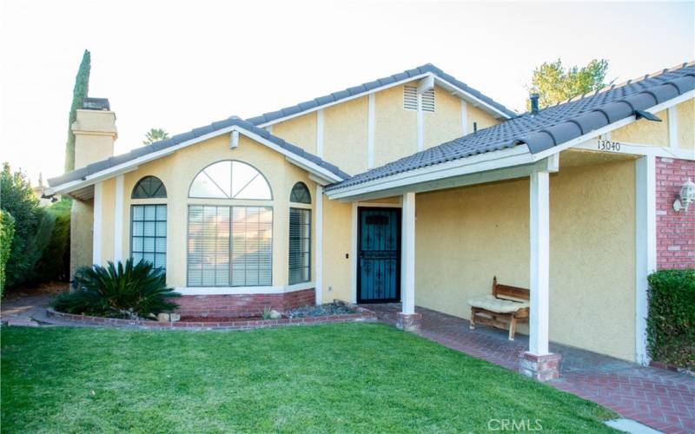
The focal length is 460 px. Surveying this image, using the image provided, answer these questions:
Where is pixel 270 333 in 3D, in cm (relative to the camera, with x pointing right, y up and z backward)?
(-140, -212, -842)

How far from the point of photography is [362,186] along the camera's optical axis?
32.1ft

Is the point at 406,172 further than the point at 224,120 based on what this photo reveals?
No

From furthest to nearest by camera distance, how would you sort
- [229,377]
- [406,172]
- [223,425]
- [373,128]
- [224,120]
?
[373,128], [224,120], [406,172], [229,377], [223,425]

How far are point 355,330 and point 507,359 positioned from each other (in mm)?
2852

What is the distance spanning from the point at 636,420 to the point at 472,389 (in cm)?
173

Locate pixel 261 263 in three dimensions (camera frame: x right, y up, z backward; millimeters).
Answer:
(-1935, -1051, -10484)

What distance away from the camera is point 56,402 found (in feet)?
16.0

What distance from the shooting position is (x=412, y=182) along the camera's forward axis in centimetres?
816

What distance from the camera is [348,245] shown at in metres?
12.2

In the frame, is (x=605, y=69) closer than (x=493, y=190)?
No

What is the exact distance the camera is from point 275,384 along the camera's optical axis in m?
5.65

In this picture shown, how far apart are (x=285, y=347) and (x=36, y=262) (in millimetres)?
10901

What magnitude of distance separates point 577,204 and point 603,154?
64.3 inches

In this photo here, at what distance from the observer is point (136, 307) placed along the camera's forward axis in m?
9.30

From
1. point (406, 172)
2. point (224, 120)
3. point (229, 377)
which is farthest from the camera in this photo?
point (224, 120)

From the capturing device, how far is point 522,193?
30.3ft

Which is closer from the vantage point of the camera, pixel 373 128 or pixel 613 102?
pixel 613 102

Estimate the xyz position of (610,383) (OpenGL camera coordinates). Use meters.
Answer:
(3.50, -2.22, -6.18)

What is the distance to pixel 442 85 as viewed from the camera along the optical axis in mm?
13609

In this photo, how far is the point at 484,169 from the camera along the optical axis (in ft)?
20.9

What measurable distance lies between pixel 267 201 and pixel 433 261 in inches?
183

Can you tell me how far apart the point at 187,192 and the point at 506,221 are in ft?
22.4
